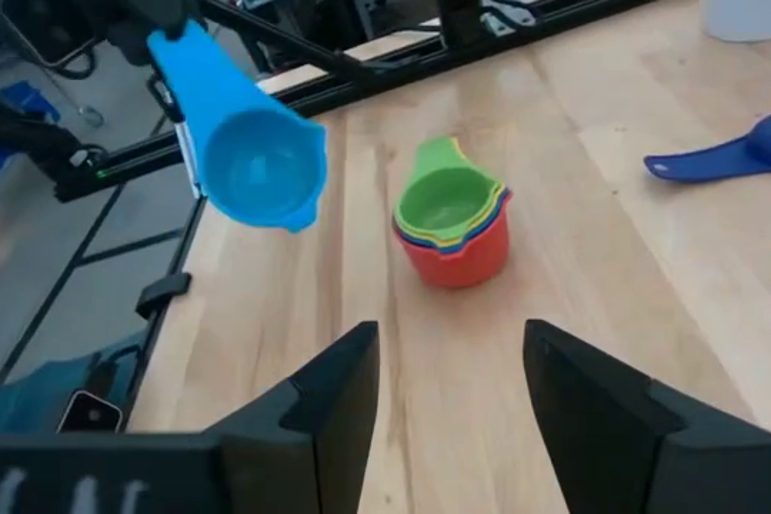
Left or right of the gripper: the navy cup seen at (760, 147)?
right
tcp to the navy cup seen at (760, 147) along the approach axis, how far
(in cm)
24.7
